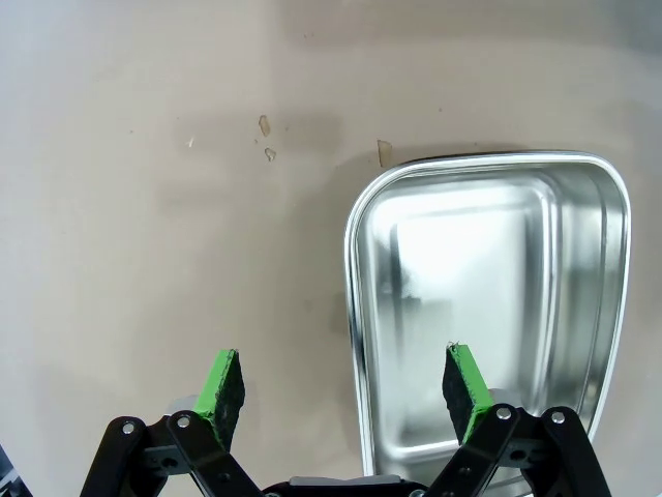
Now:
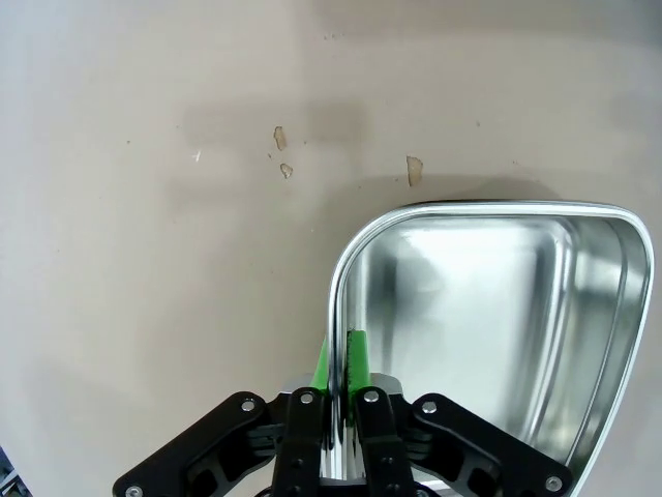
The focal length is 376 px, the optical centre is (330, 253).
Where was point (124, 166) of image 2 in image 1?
[123, 154]
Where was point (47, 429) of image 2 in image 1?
[44, 415]
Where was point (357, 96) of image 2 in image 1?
[332, 88]
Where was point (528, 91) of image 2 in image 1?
[488, 79]
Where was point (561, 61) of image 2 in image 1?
[519, 52]
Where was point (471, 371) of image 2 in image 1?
[445, 338]
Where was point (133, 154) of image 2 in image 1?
[132, 144]
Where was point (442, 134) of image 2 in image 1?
[409, 119]
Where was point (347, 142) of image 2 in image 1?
[323, 128]
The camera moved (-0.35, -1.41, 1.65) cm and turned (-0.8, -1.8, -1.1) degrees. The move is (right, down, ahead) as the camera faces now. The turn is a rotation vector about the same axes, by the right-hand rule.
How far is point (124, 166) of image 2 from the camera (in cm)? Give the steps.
Same point in image 1: (123, 154)
Lens distortion: too large to triangulate
Estimated depth ≈ 15.6 cm
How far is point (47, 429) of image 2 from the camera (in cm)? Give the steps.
Same point in image 1: (44, 415)
Lens distortion: too large to triangulate
Estimated depth ≈ 20.3 cm
